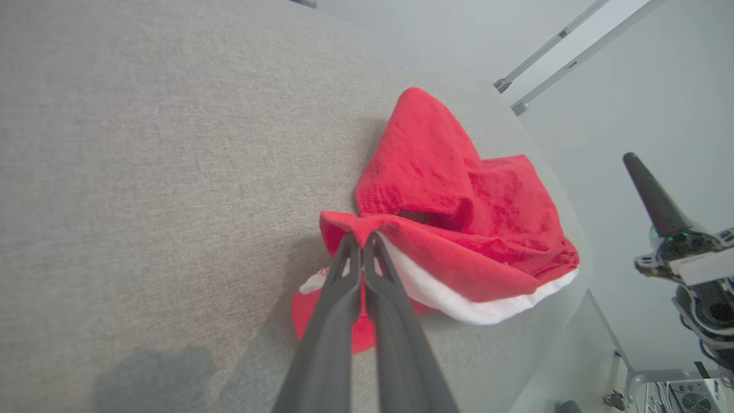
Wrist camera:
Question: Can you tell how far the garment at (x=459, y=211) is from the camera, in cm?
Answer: 21.5 centimetres

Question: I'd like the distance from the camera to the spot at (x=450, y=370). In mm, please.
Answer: 216 millimetres

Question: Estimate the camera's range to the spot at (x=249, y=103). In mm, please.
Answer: 200 millimetres

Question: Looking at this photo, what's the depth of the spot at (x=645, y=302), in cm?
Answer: 100.0 centimetres

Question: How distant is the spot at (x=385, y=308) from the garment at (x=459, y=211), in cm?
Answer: 15.8 centimetres

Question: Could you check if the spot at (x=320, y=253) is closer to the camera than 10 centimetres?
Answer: no

